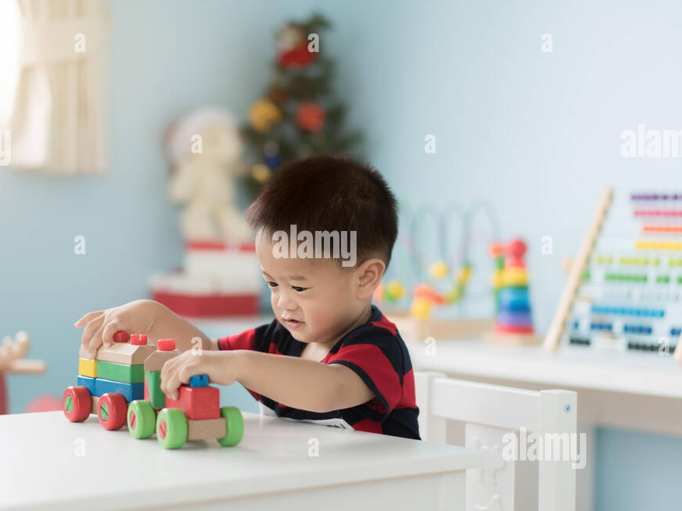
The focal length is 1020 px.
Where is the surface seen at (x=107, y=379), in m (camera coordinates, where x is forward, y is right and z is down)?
(1.22, -0.28, 0.15)

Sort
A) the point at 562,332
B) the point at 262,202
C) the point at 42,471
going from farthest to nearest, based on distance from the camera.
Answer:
the point at 562,332 > the point at 262,202 > the point at 42,471

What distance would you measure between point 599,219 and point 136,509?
6.29ft

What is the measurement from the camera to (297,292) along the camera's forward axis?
1.28 m

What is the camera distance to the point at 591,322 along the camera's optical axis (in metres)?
2.52

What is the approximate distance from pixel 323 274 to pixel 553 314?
5.93 ft

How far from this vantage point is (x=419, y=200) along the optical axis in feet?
10.9

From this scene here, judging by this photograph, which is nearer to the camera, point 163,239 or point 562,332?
point 562,332

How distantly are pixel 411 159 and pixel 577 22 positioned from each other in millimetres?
716

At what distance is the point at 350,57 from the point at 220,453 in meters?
2.70

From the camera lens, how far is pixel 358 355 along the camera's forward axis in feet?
3.88

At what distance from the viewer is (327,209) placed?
128cm

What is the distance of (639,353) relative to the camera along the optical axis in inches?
95.6

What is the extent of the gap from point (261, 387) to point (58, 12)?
216 centimetres

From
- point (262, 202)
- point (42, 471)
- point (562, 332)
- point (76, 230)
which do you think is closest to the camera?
point (42, 471)

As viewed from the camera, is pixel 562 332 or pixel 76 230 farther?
pixel 76 230

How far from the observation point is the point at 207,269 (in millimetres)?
3154

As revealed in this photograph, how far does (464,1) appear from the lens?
3.22m

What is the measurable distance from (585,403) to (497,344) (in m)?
0.28

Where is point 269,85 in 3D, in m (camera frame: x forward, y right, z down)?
(3.49, -0.24, -0.58)

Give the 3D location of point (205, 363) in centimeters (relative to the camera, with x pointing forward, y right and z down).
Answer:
(105, -14, 11)

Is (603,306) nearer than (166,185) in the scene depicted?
Yes

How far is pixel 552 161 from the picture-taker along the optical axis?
2.96 m
